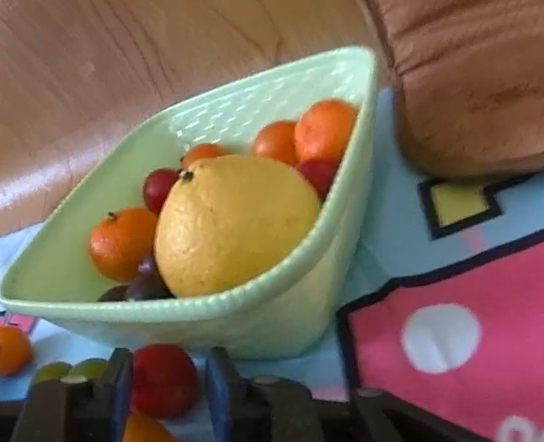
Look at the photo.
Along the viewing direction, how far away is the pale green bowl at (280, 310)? 5.6 in
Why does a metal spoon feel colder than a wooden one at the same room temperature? Metal conducts heat away from your hand faster than wood does.
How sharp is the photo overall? Somewhat soft and blurry
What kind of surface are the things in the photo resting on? They are resting on a colourful cloth with a bold printed pattern.
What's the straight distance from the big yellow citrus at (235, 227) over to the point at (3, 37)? 12.7 in
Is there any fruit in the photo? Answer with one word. Yes
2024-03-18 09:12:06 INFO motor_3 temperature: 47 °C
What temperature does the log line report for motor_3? 47 °C
